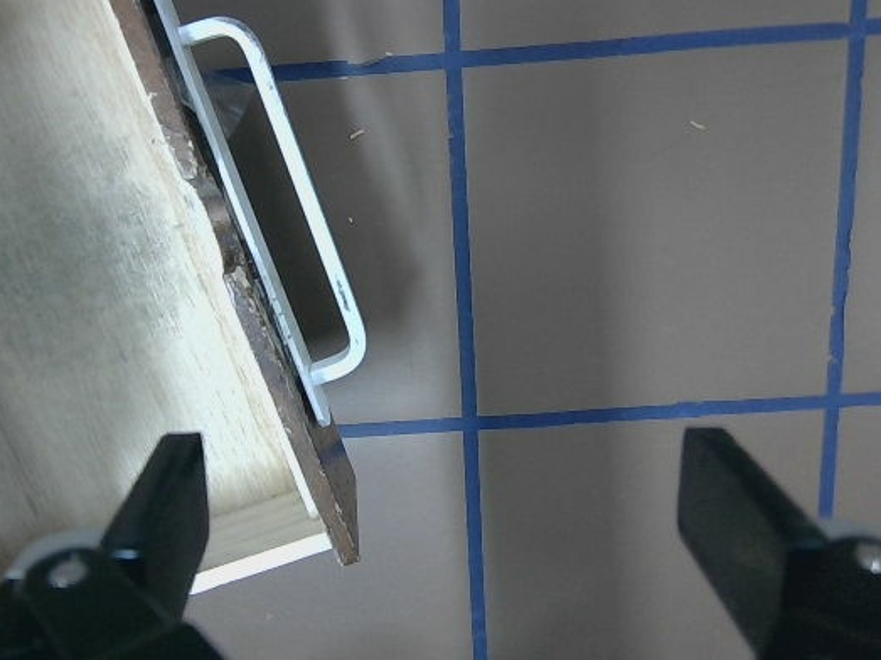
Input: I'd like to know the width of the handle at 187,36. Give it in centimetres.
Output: about 3.3 centimetres
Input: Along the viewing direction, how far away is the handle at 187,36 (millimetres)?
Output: about 314 millimetres
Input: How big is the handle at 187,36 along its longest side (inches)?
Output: about 6.3 inches
